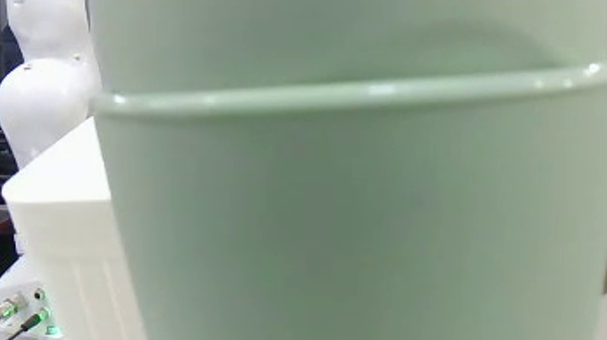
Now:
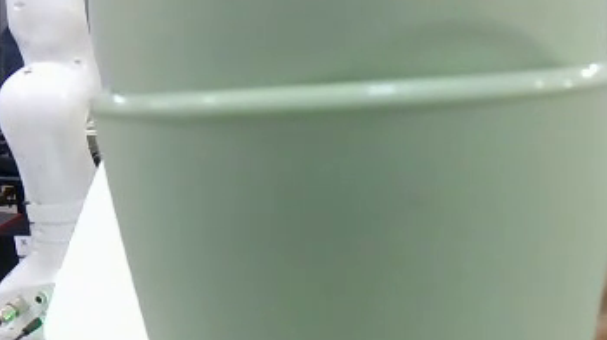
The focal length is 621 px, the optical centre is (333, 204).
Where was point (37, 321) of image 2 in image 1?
[35, 318]
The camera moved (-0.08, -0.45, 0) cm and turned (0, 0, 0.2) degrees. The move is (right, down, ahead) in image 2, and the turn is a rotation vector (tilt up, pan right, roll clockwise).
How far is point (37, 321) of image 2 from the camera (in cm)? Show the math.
Same point in image 1: (35, 318)
Lens distortion: too large to triangulate
Depth ≈ 80.5 cm
